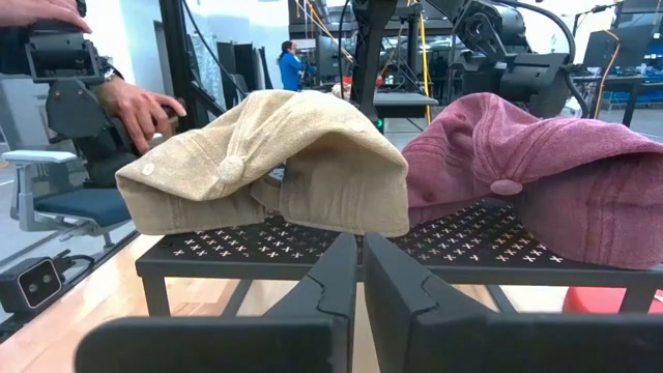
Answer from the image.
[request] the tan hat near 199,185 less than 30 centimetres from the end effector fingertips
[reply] Yep
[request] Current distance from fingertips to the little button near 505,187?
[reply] Distance is 13.4 centimetres.
